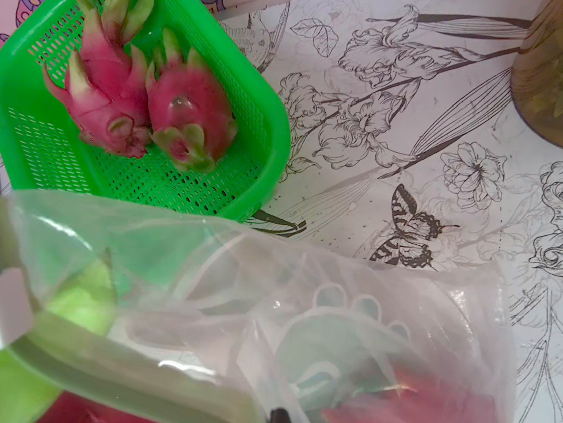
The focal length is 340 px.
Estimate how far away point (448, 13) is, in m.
0.364
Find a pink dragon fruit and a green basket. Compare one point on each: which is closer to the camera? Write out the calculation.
Pink dragon fruit: at (190, 110), depth ≈ 31.9 cm
Green basket: at (50, 161), depth ≈ 42.0 cm
Comparison: 31.9 < 42.0
Answer: pink dragon fruit
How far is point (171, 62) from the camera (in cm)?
37.4
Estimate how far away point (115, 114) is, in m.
0.367
